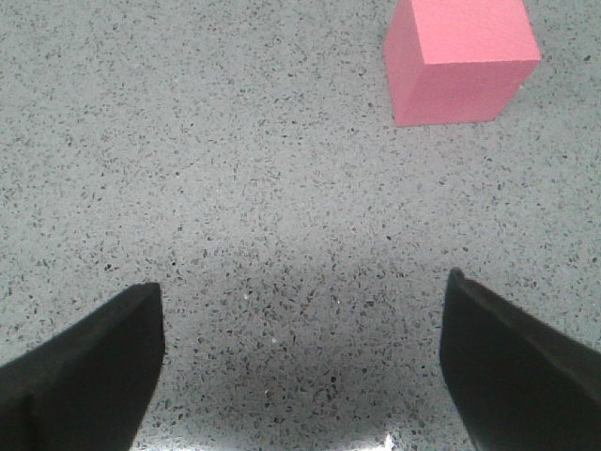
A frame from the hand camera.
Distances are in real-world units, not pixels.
spatial distance point 398,165 to point 67,412:
22 centimeters
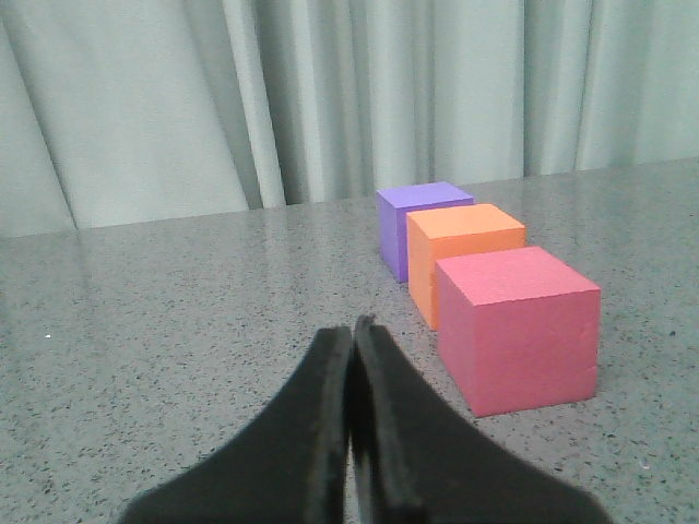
spatial distance point 96,168 to point 532,472:
63 centimeters
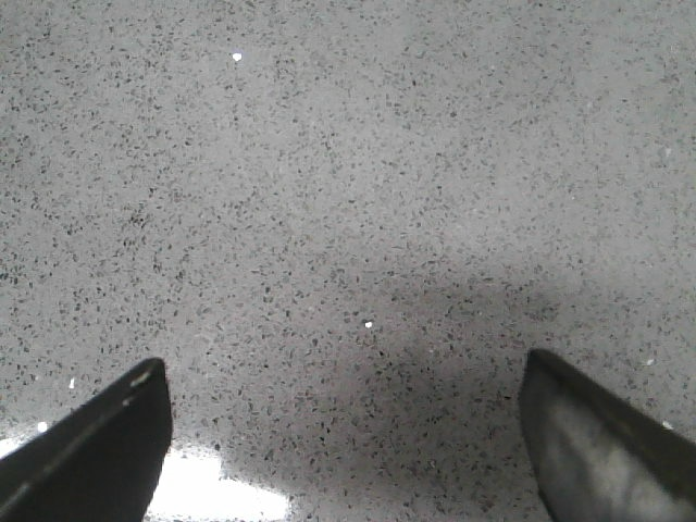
spatial distance point 143,63 to point 561,287:
24 centimeters
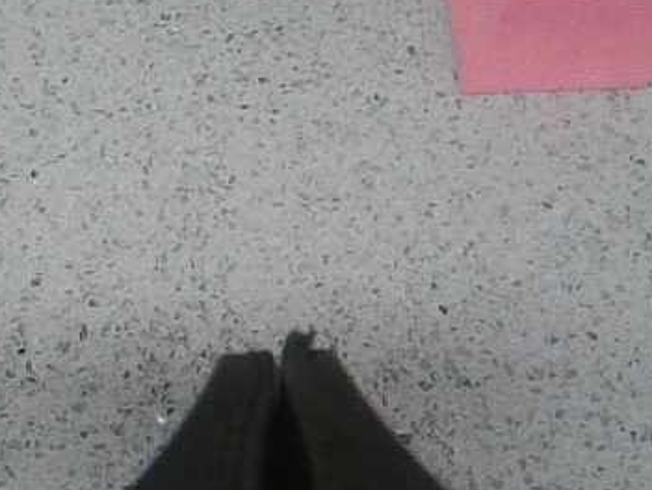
spatial distance point 441,433 to point 130,103:
13 centimeters
